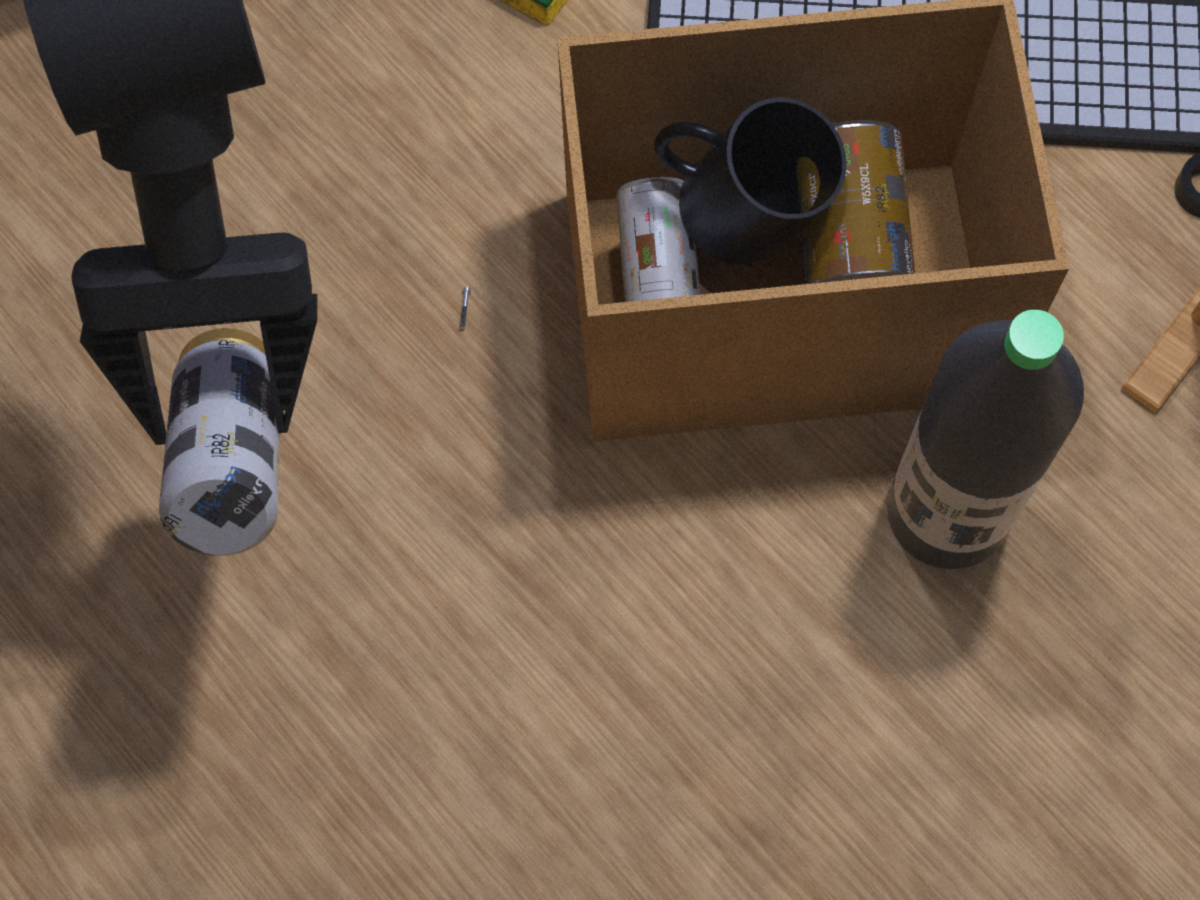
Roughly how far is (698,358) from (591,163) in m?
0.214

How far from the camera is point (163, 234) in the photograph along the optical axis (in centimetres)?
105.0

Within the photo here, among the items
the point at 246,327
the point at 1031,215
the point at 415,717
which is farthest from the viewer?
the point at 246,327

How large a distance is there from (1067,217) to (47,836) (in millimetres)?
860

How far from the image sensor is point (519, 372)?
1410 mm

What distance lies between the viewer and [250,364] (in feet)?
3.857

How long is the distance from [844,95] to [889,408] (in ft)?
0.740

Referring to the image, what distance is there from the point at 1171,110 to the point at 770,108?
14.96 inches

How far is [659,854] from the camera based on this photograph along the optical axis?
4.224ft

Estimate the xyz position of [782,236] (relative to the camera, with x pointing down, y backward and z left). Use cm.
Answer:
(-14.3, -128.4, -12.2)

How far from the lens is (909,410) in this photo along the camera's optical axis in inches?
54.96

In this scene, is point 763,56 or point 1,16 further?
point 1,16

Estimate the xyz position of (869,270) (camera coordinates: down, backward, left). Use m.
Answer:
(-0.119, -1.278, -0.179)

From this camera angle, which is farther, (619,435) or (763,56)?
(619,435)

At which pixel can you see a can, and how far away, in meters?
[859, 209], 1.284 meters

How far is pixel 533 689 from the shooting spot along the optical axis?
132.8 centimetres

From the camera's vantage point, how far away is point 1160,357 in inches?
54.92

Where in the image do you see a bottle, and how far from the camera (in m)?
[984, 439], 1.133 m

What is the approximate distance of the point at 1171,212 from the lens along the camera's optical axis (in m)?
1.449
